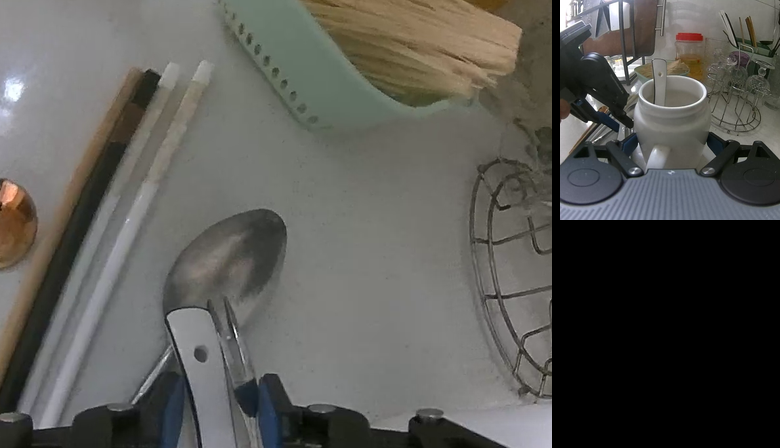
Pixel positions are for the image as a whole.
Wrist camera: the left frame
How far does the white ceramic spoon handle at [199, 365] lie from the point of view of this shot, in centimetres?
16.0 cm
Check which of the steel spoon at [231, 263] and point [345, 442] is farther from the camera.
The steel spoon at [231, 263]
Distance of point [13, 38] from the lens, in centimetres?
18.2 cm
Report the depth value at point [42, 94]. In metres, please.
0.182 m
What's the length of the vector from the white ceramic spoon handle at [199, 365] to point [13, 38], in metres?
0.159 m
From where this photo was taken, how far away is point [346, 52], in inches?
8.4 in
